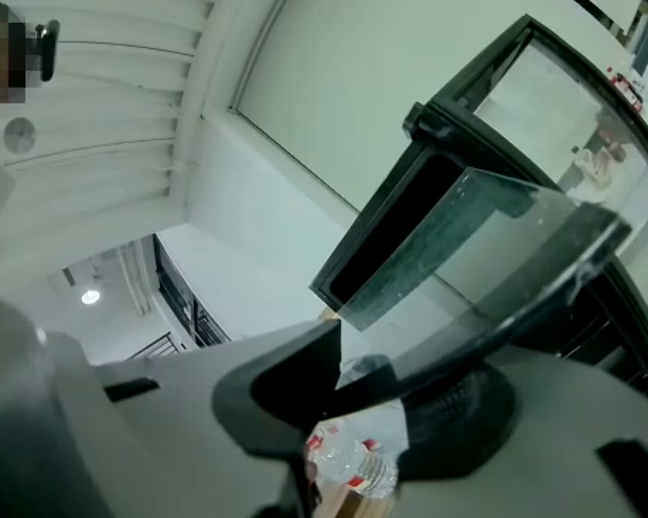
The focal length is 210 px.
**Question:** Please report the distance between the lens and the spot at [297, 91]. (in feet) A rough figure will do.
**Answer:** 4

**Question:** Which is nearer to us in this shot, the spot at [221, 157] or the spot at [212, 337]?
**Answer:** spot at [221, 157]

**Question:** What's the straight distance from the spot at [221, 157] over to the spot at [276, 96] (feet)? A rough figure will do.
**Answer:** 2

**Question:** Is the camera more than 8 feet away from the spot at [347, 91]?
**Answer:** no

